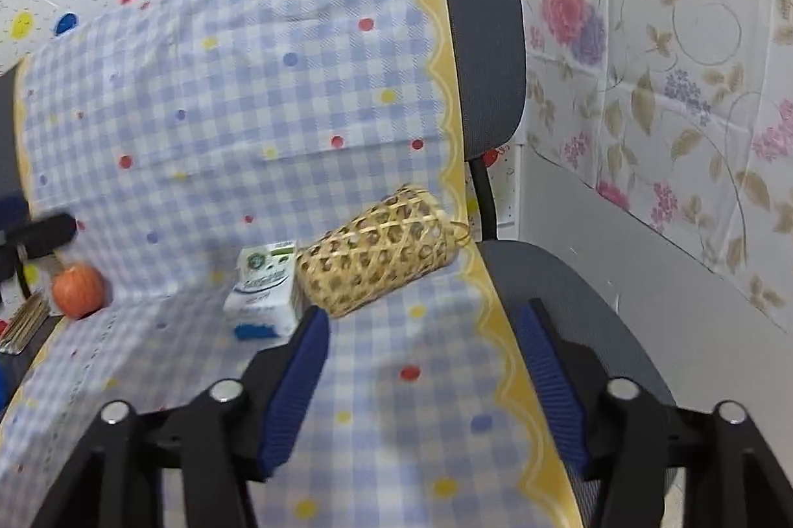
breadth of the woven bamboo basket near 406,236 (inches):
2.9
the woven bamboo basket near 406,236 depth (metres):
0.344
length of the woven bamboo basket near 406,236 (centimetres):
14.0
